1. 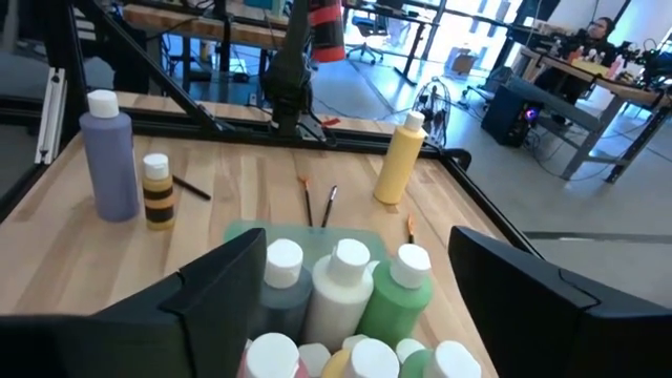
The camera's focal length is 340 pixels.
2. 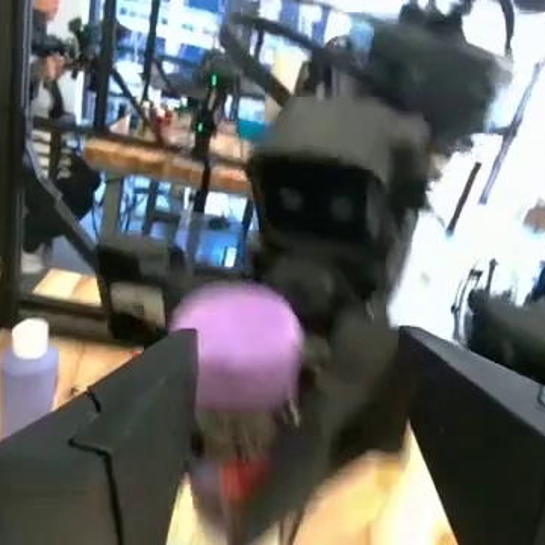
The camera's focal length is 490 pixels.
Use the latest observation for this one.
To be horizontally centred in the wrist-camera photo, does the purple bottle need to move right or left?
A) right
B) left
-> A
